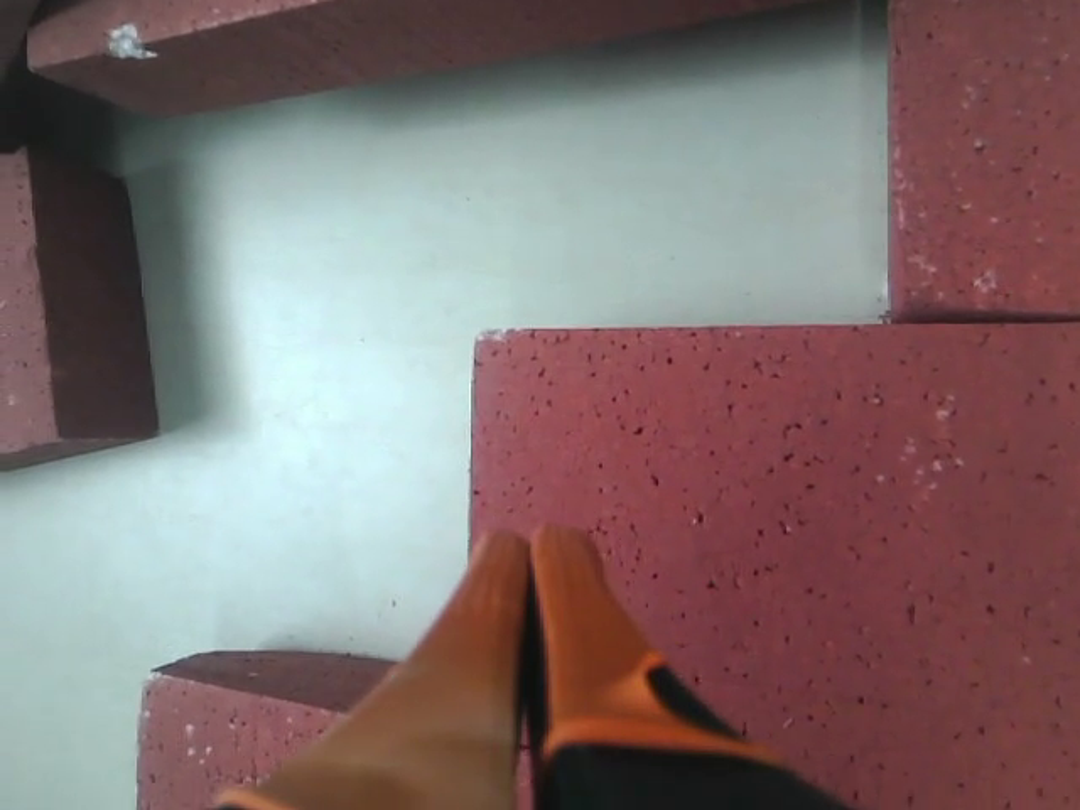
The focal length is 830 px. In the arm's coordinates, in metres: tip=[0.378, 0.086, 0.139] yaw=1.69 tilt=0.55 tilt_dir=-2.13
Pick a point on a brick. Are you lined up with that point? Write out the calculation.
Brick: at (777, 525)
Going straight down, the gripper lands at: (703, 485)
Offset right in the picture ≈ 0.019 m
Offset up in the picture ≈ -0.008 m
Picture right, in the arm's axes = (cos(yaw), sin(yaw)) = (cos(1.69), sin(1.69)) = (-0.119, 0.993)
Picture up, in the arm's axes = (-sin(yaw), cos(yaw)) = (-0.993, -0.119)
Move = offset right × picture right + offset up × picture up = 0.019 × (-0.119, 0.993) + (-0.008) × (-0.993, -0.119) = (0.006, 0.020) m
Goal = tip + move = (0.378, 0.086) + (0.006, 0.020) = (0.384, 0.106) m
Distance to move = √(0.006² + 0.020²) = 0.021 m
Lined up (within 0.02 m)? 0.021 ≥ 0.02, so no
